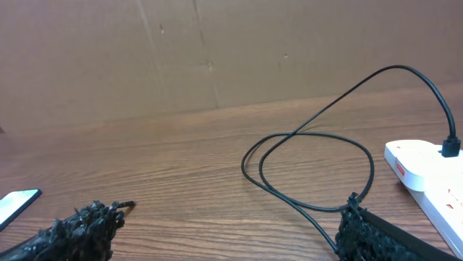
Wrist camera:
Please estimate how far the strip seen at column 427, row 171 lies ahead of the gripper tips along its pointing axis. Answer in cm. 14.3
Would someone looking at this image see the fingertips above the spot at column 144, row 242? yes
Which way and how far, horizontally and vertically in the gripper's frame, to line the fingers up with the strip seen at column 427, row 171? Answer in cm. right by 21.7, down by 7.6
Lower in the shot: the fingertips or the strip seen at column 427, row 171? the fingertips
